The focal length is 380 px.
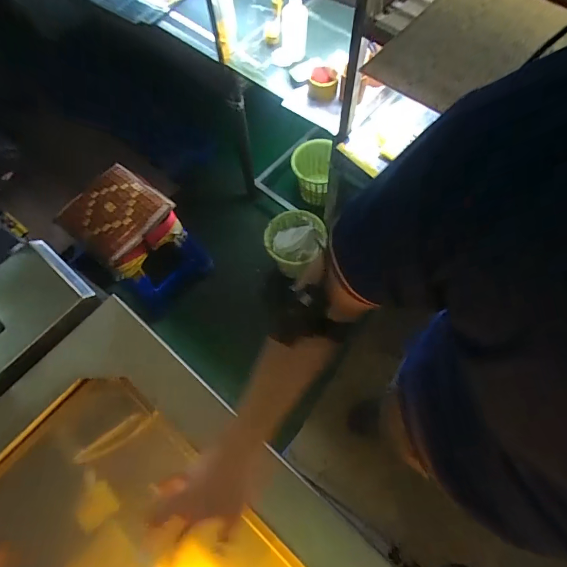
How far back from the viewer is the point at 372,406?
4.223 feet

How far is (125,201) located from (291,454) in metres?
1.033

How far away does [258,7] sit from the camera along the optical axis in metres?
1.242

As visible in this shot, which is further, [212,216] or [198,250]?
[212,216]

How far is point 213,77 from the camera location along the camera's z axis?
1.326 metres

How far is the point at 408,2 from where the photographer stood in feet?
2.825

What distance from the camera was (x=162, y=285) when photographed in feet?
5.167

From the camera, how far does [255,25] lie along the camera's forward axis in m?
1.296

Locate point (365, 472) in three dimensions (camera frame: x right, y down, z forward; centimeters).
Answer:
(26.8, 62.0, 124.5)

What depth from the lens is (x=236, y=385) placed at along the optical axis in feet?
4.266

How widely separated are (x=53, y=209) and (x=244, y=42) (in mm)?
1413

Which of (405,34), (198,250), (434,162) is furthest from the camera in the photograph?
(198,250)

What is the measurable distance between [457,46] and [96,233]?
3.877ft

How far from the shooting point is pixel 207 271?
1.669 m

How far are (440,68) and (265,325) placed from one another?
4.269 ft

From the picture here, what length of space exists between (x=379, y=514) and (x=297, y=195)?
1.465 m

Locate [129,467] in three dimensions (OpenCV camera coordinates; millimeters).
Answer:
(-333, 397, 818)

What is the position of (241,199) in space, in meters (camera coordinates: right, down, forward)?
(-0.219, -0.440, 1.980)

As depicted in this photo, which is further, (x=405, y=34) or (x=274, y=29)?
(x=274, y=29)

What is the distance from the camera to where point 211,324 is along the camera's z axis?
1.773 m

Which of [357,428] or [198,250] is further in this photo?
[198,250]

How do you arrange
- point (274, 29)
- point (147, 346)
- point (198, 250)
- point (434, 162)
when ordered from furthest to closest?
1. point (198, 250)
2. point (274, 29)
3. point (147, 346)
4. point (434, 162)

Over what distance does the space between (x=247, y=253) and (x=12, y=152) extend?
1246mm
